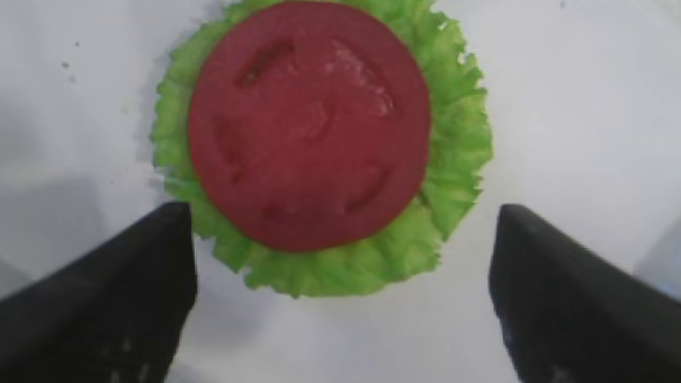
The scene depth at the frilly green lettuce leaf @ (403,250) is eight inches.
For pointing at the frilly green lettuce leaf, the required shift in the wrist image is down.
